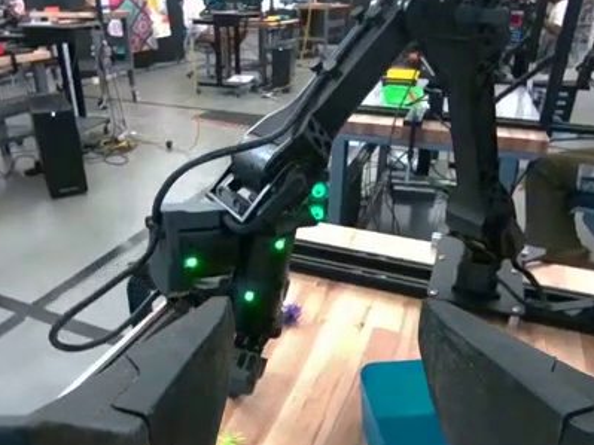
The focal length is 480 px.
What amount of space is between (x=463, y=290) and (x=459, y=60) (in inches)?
12.86

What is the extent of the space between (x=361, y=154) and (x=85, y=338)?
57.42 inches

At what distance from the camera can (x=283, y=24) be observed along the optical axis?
549.9 cm

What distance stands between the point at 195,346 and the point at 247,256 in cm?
35.1

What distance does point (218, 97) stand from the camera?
601.0cm

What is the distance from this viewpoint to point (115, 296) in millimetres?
2239

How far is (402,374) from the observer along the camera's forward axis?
478 mm

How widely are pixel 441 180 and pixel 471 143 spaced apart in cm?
238.4

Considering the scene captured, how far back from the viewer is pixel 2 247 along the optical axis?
2.633 meters

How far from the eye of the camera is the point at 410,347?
606 mm

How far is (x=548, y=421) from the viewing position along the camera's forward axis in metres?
0.062

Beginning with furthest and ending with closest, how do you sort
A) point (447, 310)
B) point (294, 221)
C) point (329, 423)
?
1. point (329, 423)
2. point (294, 221)
3. point (447, 310)

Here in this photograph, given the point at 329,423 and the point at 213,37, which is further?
the point at 213,37

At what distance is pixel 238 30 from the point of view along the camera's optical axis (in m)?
5.805

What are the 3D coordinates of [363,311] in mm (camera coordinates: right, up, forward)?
(93, -125, 674)

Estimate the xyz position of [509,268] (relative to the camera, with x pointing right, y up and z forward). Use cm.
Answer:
(30.9, -6.8, 70.3)

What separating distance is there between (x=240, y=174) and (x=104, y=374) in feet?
1.200

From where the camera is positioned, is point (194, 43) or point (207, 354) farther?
point (194, 43)

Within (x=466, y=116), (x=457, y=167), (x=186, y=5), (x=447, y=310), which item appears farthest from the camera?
(x=186, y=5)

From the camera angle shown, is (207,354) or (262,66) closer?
(207,354)

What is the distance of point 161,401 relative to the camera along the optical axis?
61 millimetres

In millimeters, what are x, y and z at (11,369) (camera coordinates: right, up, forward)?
(-1079, -556, 1766)

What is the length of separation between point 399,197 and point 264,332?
2.462 m
